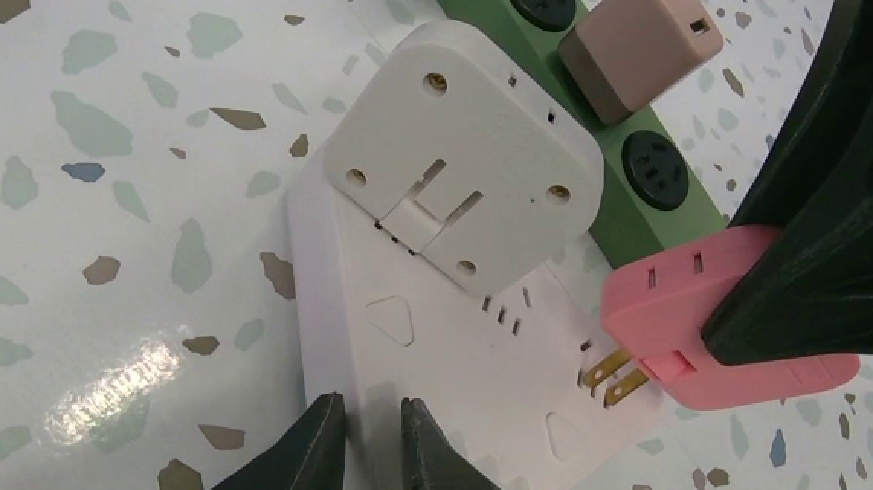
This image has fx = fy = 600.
Which direction word would mislead someone about where the beige adapter at [647, 38] is relative to the white square adapter at [457, 168], left or right?

left

Suppose the robot picks up the flat white socket block at [426, 336], then the green power strip. Which way does its hand move between the picks, right or left?

right

If the flat white socket block at [426, 336] and the plug were packed into a tray keeping their left-to-right order from the photo, which end would the plug go in, right or left?

right

Once the image is turned upside down by a half-turn rotation, is the plug on the left or right of the white square adapter at [457, 168]?

left

Which edge of the image, right or left, is the green power strip closer to than the gripper is?

right

If objects in the photo were listed from top to bottom, which of the plug or the beige adapter at [647, 38] would come later?

the plug

